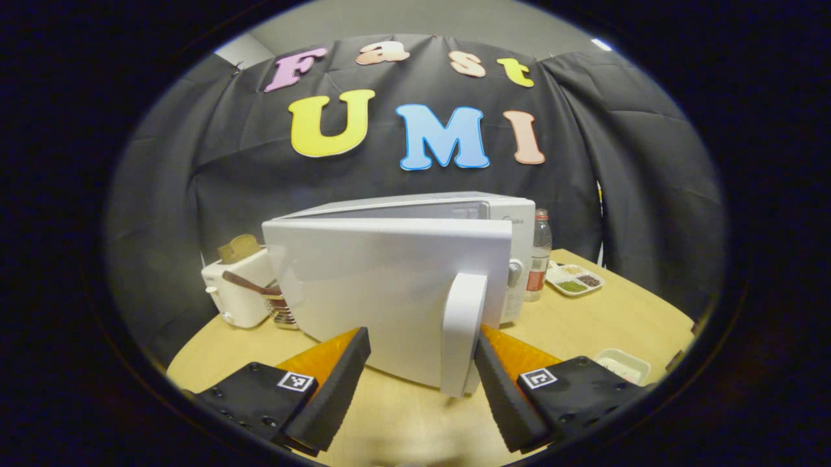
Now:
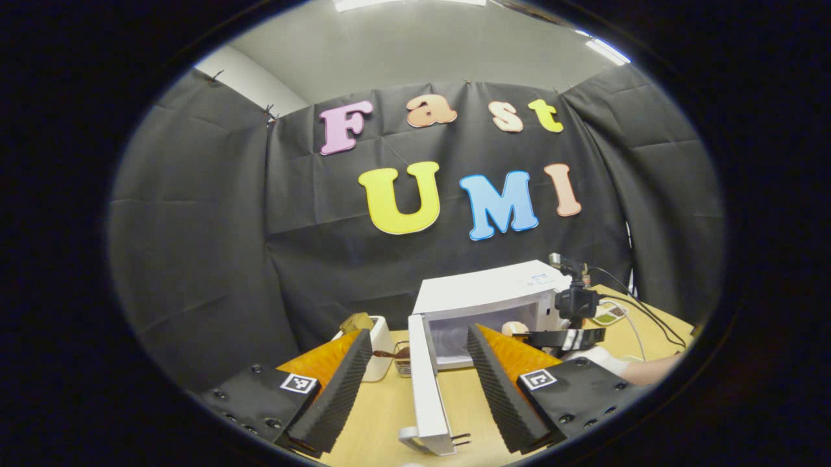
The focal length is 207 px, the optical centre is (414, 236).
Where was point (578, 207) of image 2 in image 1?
[540, 158]
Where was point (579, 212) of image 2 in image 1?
[542, 163]
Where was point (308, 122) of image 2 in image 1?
[264, 69]
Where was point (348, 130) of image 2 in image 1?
[296, 70]
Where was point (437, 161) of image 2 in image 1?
[375, 90]
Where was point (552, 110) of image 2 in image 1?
[524, 69]
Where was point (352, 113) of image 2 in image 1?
[305, 58]
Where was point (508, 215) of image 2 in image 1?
[450, 148]
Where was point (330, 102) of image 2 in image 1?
[291, 52]
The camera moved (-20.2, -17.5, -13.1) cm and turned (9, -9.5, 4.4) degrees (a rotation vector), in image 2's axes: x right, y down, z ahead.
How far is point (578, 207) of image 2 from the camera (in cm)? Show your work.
Match in image 1: (540, 158)
Lens distortion: too large to triangulate
Depth ≈ 89.0 cm
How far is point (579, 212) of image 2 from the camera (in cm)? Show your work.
Match in image 1: (542, 163)
Lens distortion: too large to triangulate
Depth ≈ 89.2 cm
